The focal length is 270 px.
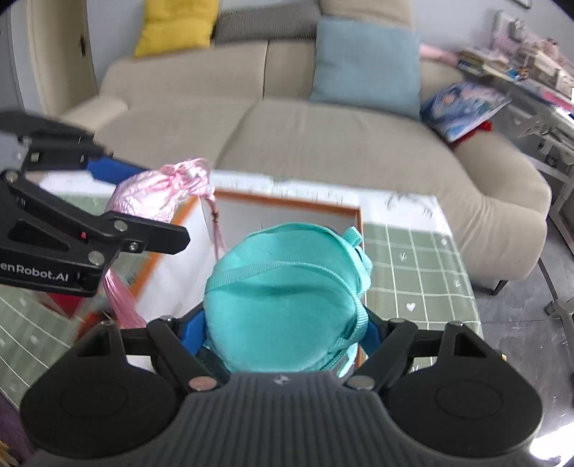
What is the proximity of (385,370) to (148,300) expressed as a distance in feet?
0.83

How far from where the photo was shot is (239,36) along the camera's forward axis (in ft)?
3.00

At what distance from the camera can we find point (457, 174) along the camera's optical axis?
0.62m

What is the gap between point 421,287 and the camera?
0.36 metres

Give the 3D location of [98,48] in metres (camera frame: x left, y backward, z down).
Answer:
(1.170, -1.041, -1.220)

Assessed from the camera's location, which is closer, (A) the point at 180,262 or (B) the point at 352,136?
(A) the point at 180,262

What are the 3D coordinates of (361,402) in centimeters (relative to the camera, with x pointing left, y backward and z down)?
(-1.7, -4.9, 3.4)

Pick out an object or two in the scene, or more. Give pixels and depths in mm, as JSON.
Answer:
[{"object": "desk", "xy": [412, 272], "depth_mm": 379}, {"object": "beige sofa", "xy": [287, 132], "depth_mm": 693}, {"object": "teal bag", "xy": [283, 308], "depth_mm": 109}, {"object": "open white box", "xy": [287, 212], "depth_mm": 327}]

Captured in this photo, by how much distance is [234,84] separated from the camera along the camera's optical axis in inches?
39.73

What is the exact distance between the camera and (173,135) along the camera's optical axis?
2.332 ft

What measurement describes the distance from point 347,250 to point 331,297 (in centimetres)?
2.5

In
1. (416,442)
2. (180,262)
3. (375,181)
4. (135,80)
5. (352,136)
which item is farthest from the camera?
(135,80)

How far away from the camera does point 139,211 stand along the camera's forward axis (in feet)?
0.44

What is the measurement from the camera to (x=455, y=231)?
0.57 metres

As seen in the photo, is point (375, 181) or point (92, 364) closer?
point (92, 364)

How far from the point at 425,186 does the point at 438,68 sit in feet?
2.58

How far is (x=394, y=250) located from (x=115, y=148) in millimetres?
815

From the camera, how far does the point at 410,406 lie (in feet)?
0.15
